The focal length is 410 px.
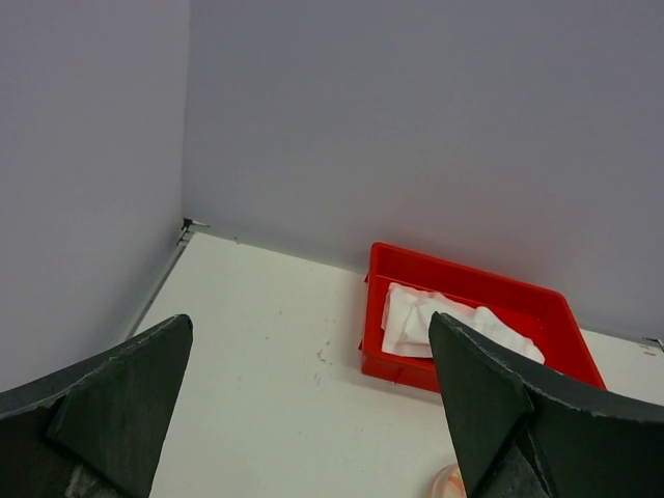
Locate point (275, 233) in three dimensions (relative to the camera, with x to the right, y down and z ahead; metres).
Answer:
(-0.137, -0.040, 0.880)

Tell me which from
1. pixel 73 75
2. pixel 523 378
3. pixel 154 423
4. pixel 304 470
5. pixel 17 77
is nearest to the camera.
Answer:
pixel 523 378

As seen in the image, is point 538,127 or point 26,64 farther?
point 538,127

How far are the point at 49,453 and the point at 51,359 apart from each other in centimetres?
53.6

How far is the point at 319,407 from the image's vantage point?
2.031 ft

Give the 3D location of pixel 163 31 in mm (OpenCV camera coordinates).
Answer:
(-248, -312, 565)

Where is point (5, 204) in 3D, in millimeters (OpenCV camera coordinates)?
(-301, -43, 361)

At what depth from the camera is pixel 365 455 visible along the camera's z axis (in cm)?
57.9

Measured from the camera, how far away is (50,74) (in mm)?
373

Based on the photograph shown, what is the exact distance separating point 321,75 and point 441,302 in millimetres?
489

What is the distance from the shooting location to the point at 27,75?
347 millimetres

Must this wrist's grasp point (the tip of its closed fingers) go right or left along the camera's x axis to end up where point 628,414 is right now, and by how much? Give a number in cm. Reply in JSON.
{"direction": "right", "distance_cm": 5.0}

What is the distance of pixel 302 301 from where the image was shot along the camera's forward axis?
0.776 meters

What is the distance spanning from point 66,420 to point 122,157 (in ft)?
1.815

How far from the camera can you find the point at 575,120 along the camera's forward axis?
675mm

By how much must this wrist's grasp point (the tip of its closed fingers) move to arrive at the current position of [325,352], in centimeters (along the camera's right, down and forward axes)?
(-1.5, 14.8, 55.1)

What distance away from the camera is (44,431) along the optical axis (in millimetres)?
71

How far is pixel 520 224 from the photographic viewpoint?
0.810 meters

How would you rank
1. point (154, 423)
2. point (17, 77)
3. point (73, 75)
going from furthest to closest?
point (73, 75) > point (17, 77) > point (154, 423)

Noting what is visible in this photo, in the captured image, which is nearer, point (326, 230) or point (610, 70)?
point (610, 70)

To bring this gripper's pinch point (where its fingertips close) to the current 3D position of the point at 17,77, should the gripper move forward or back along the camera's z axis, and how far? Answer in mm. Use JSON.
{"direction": "forward", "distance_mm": 189}

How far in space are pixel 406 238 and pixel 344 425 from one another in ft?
1.332

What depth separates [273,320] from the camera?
72.3cm

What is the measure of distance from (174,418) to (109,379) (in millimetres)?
530

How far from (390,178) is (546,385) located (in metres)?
0.715

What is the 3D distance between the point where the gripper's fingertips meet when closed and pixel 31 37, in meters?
0.381

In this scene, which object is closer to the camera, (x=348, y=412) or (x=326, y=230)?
(x=348, y=412)
